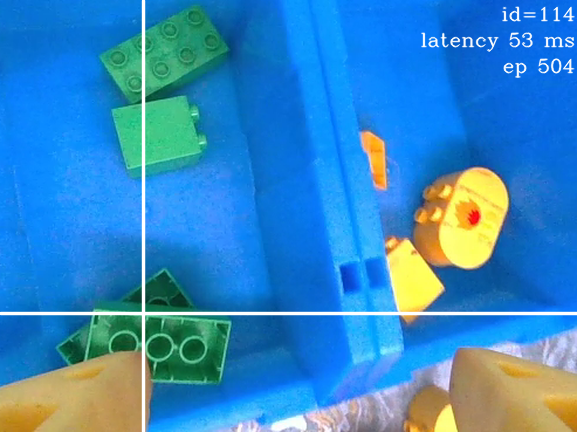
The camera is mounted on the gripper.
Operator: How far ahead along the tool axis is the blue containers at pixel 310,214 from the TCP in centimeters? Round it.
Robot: 10
